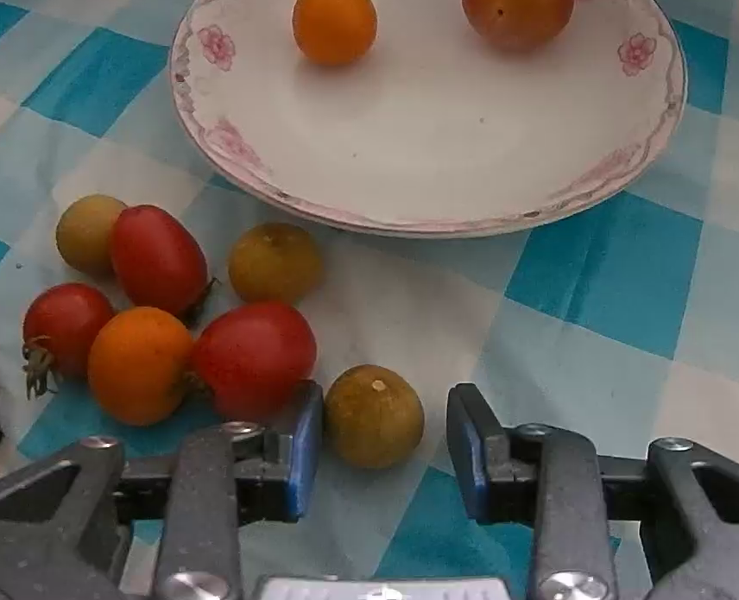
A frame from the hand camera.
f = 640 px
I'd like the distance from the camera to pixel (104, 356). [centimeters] 16.0 cm
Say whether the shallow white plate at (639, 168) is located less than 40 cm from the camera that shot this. yes
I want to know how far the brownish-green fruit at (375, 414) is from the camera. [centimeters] 14.5 cm
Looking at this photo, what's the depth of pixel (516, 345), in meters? 0.182 m
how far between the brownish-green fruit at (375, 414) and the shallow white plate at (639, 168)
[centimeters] 10.1 cm
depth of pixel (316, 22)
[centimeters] 21.6 cm
